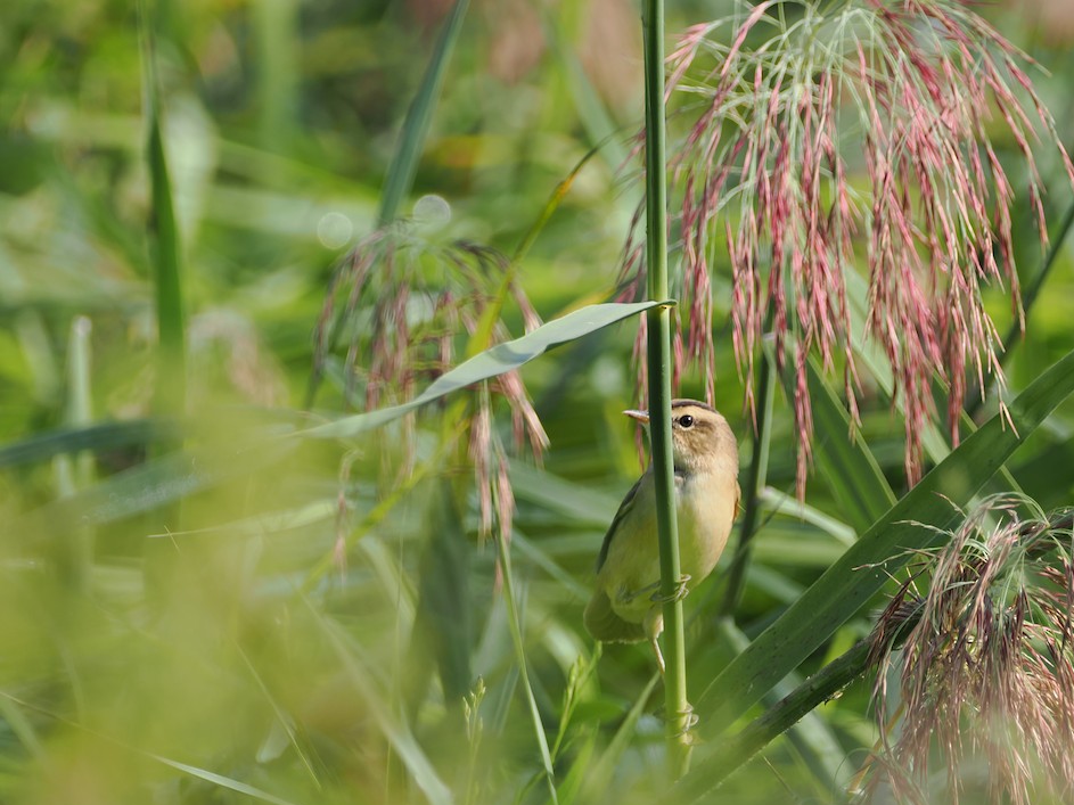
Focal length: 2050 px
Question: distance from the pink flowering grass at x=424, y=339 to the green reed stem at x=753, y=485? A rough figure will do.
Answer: 158mm.

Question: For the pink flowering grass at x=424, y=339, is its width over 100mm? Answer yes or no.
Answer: No.

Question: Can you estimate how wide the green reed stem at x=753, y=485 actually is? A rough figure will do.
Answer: 7mm.

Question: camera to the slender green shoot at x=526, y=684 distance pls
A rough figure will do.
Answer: 751mm.

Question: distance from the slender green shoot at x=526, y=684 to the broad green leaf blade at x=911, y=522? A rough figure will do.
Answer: 157mm.

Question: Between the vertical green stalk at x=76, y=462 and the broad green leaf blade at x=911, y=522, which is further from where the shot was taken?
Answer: The vertical green stalk.

